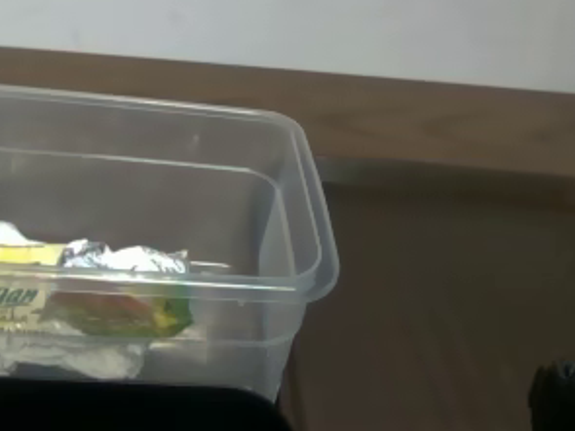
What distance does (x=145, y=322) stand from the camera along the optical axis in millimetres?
234

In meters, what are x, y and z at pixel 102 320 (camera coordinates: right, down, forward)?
(-0.068, 0.038, 0.231)

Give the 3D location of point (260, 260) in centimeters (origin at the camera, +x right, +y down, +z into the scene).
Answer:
(-1.6, 2.4, 34.4)

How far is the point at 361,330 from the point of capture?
0.35 m

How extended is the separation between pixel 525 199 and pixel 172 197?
0.913 feet

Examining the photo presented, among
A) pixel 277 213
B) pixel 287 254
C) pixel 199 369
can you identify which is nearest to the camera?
pixel 199 369

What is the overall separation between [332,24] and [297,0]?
4.3cm

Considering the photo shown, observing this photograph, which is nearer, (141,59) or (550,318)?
(550,318)

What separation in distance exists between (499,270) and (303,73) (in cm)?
29.9

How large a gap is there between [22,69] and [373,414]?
0.42 metres

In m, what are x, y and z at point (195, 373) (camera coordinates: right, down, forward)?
(-0.037, 0.062, 0.254)

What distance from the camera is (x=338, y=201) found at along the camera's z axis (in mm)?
443

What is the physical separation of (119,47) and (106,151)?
31.6 centimetres

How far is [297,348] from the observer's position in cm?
32.7

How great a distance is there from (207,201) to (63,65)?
299 millimetres

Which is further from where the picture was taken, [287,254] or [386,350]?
[386,350]

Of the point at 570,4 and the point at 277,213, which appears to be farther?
the point at 570,4

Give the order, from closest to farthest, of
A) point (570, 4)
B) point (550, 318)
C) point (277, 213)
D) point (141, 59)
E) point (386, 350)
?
1. point (277, 213)
2. point (386, 350)
3. point (550, 318)
4. point (141, 59)
5. point (570, 4)

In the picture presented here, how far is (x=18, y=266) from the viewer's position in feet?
0.68

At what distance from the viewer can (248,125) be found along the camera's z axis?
0.32m

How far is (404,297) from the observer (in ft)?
1.22

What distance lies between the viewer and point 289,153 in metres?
0.30

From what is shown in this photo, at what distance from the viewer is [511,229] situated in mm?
448
